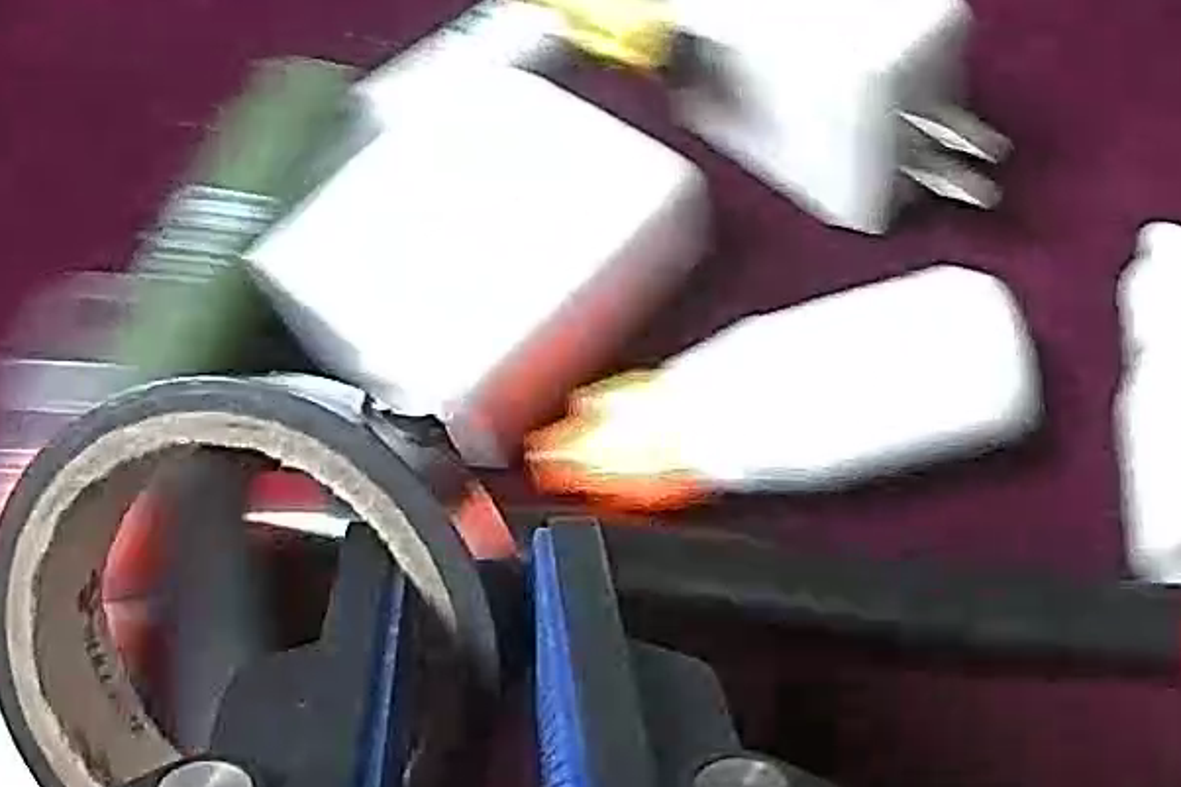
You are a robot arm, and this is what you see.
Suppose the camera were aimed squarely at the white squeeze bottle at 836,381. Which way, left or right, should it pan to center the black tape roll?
Left.
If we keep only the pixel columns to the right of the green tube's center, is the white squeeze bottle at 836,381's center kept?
Yes.
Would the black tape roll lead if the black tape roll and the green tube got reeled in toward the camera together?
Yes.
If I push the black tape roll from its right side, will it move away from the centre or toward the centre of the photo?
Away from the centre.
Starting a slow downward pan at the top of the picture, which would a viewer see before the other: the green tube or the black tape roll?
The green tube.
